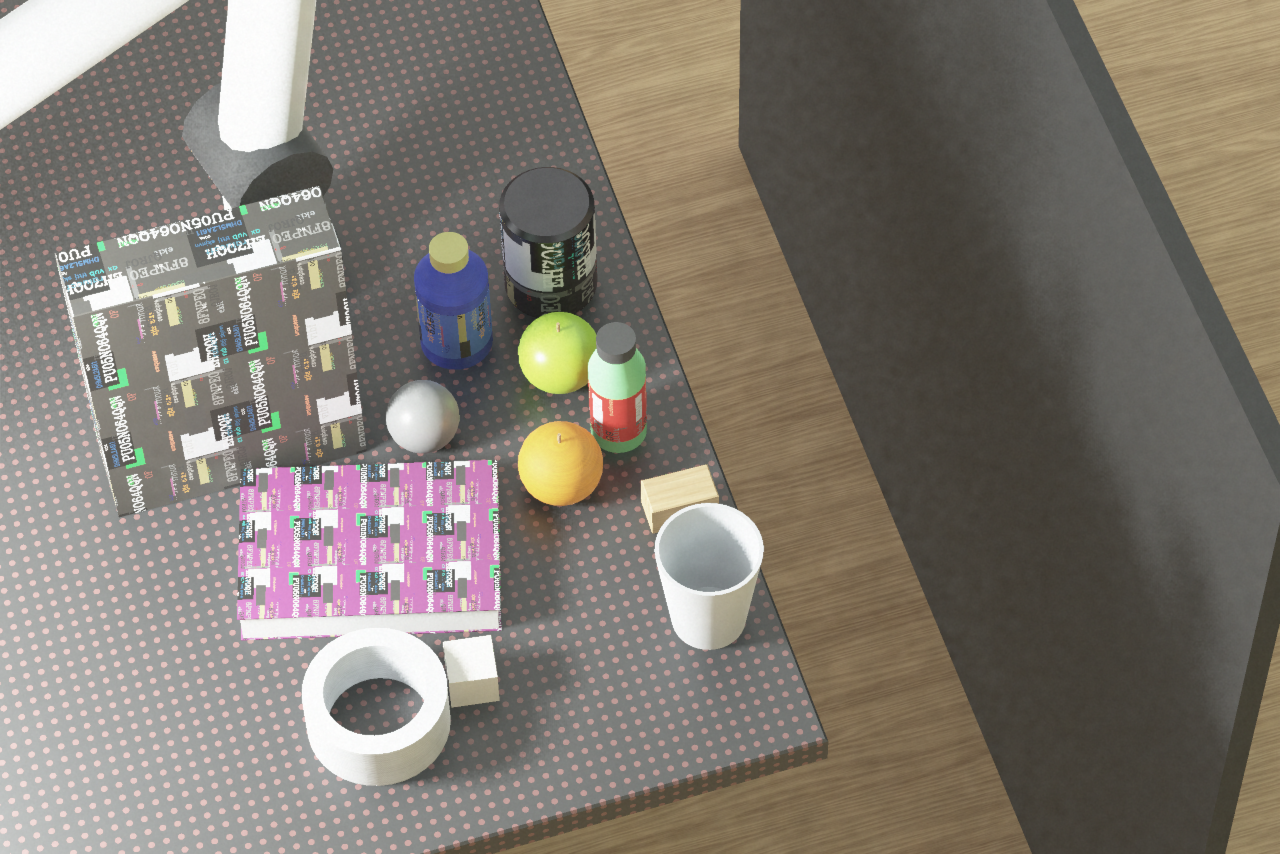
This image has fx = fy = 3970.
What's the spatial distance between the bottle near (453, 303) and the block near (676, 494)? 0.23 meters
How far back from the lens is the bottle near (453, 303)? 3.05 meters
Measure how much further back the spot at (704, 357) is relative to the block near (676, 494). 1.21 meters
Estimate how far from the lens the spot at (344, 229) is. 3.20 meters
